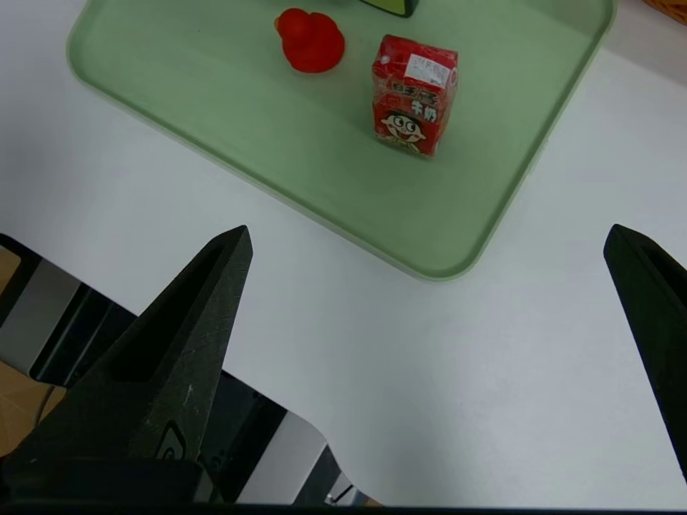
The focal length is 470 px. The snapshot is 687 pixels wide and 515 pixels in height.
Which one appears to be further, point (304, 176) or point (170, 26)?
point (170, 26)

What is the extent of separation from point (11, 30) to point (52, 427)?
486 millimetres

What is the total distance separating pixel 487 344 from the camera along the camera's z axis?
345mm

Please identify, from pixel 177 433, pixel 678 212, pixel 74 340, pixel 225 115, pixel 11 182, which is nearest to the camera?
pixel 177 433

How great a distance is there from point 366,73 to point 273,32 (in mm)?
85

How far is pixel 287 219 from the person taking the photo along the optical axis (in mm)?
377

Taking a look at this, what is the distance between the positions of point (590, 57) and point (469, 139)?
0.11 m

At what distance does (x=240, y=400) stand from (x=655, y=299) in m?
0.46

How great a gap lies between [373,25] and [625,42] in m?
0.20

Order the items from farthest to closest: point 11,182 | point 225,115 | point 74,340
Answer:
1. point 74,340
2. point 11,182
3. point 225,115

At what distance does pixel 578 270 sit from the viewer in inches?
13.22

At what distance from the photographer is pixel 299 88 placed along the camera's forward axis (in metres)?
0.38

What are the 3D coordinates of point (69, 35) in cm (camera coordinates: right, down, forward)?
(-22.6, -18.5, 40.6)

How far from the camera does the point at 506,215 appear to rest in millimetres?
348

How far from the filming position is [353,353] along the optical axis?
1.188ft

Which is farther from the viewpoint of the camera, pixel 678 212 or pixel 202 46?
pixel 202 46

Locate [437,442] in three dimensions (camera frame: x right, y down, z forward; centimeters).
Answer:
(7.2, 14.1, 34.8)

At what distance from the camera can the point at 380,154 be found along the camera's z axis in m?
0.36

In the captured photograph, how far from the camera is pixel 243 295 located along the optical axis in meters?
0.38

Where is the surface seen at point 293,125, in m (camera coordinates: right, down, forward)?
(-0.039, -0.106, 0.377)

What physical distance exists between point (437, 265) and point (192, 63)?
26.0cm

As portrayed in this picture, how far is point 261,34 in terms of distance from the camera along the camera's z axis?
1.266ft

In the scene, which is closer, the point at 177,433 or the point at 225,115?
the point at 177,433
